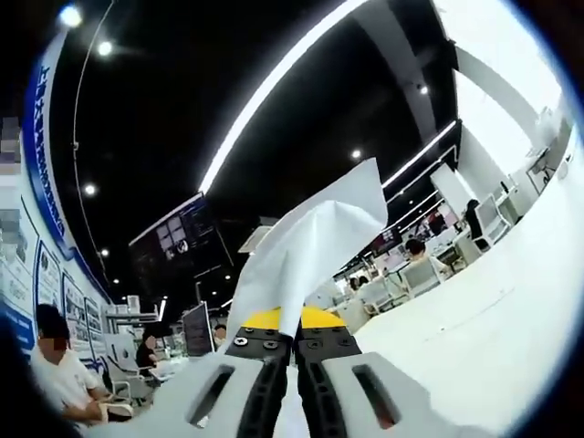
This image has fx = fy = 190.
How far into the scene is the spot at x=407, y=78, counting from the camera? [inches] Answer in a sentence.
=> The range from the camera to the spot at x=407, y=78 is 71.0 in.
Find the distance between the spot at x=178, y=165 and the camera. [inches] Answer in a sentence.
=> The depth of the spot at x=178, y=165 is 80.7 in.
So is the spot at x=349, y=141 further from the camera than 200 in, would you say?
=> nope
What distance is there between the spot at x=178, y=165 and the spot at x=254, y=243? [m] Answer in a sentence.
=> Taking depth into account, the spot at x=178, y=165 and the spot at x=254, y=243 are 2.025 m apart.
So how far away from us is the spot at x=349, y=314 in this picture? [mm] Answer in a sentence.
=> From the viewpoint of this photo, the spot at x=349, y=314 is 3145 mm away.
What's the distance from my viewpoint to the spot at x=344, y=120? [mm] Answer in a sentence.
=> The z-distance from the camera to the spot at x=344, y=120 is 2391 mm.
